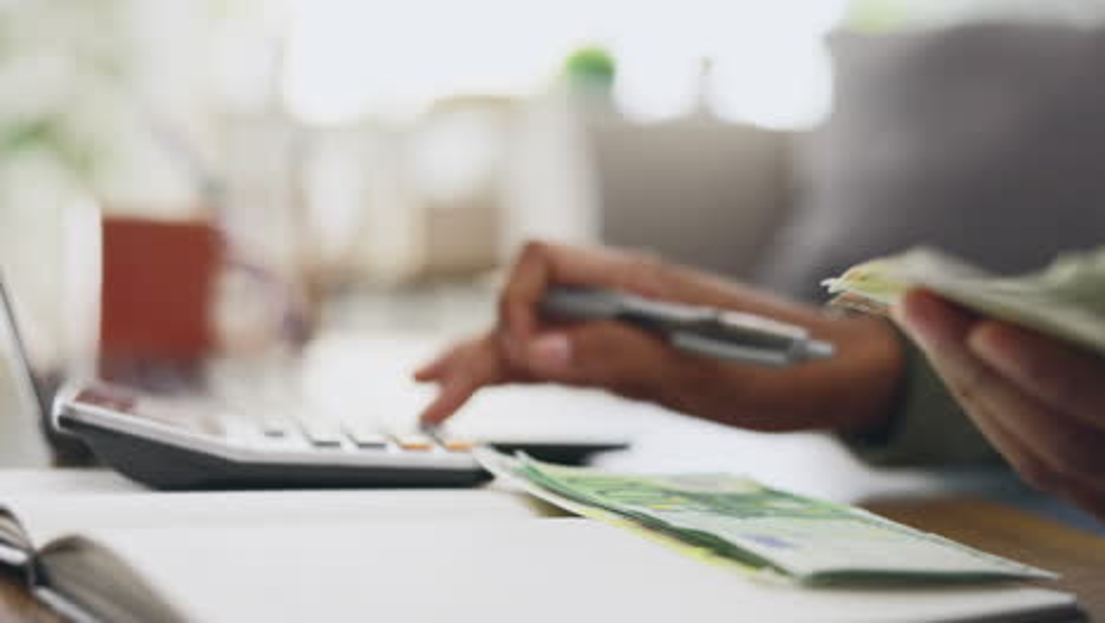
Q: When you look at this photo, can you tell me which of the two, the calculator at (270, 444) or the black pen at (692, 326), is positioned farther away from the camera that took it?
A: The black pen
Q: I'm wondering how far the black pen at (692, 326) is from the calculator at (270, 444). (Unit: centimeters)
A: ~18.1 centimeters
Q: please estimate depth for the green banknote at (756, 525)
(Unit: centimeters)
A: ~54.1 centimeters
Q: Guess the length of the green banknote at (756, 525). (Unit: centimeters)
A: ~15.8 centimeters
